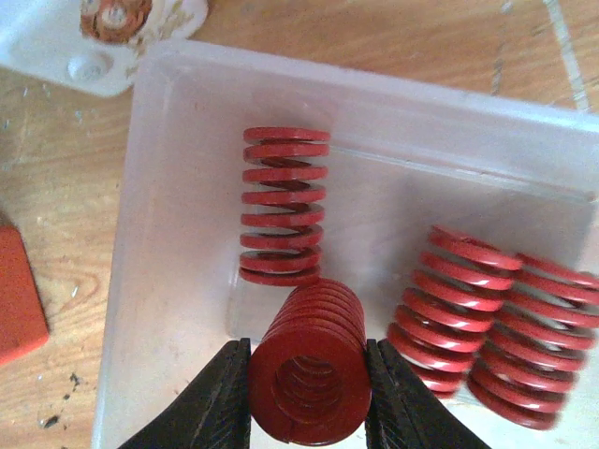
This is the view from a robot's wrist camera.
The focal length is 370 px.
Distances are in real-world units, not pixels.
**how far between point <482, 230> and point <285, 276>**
The actual distance between point <482, 230> and point <285, 276> is close to 7.7 centimetres.

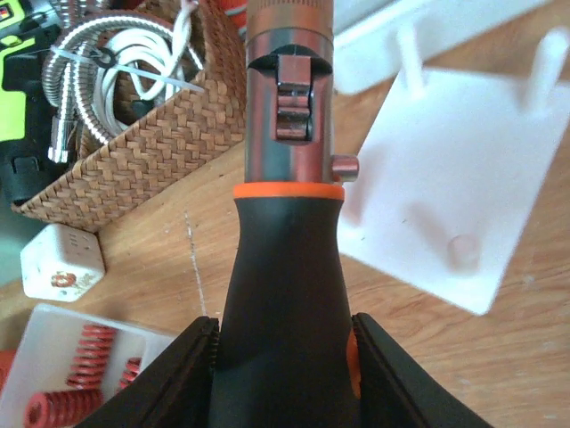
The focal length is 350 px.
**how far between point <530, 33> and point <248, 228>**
The actual distance between point <530, 33> and point <248, 228> is close to 30.0 centimetres.

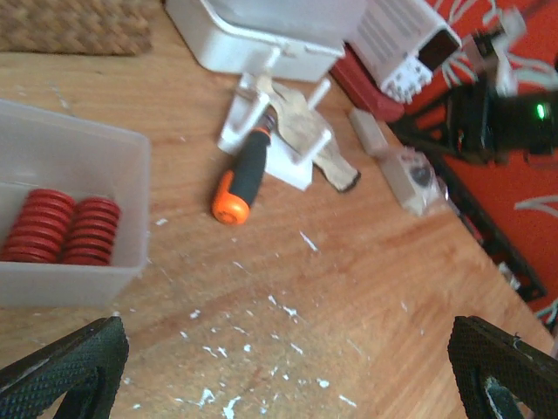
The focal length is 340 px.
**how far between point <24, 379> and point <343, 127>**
The actual distance between point <24, 379> and point <343, 127> is close to 56.4 centimetres.

